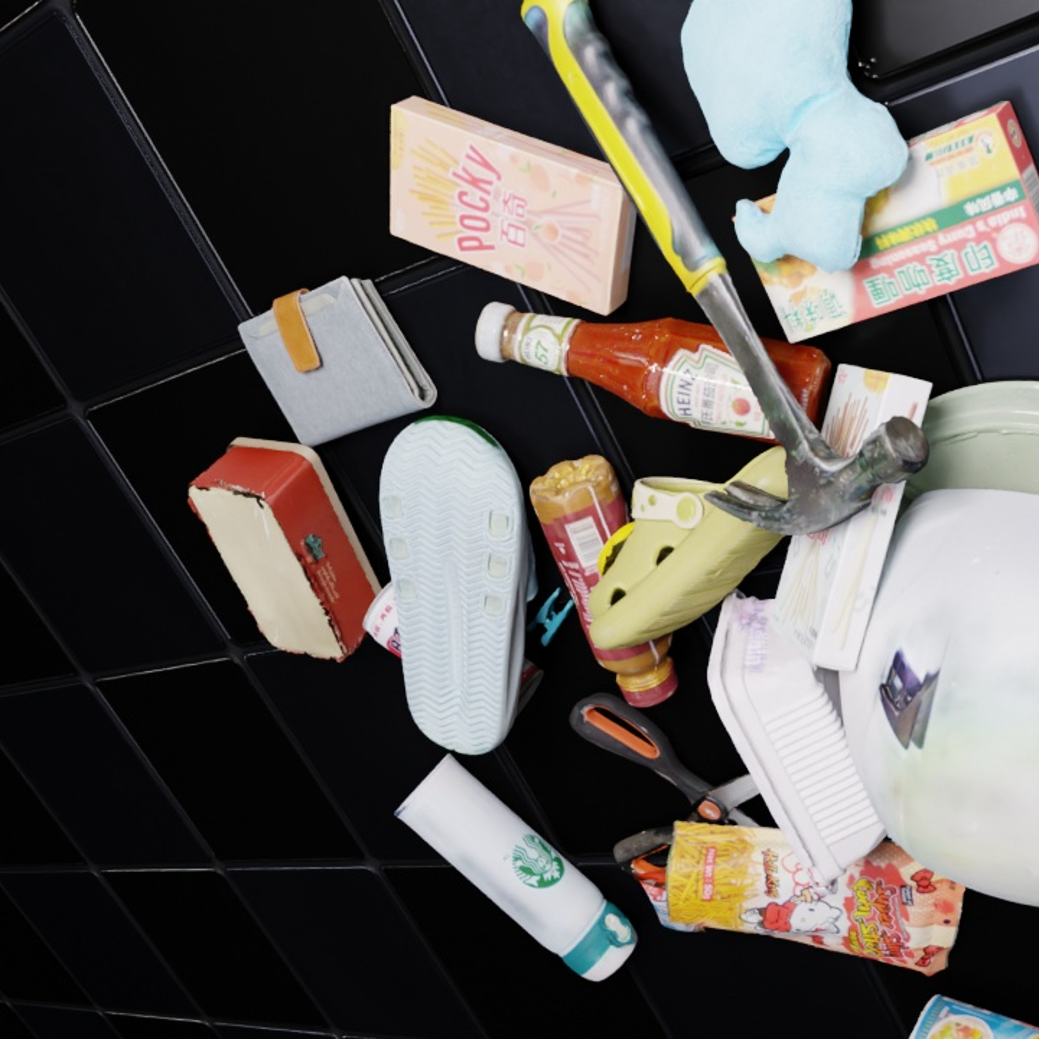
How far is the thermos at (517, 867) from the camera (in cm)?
110.7
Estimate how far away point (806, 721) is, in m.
0.805
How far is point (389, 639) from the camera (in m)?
0.978
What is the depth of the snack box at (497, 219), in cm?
78.4
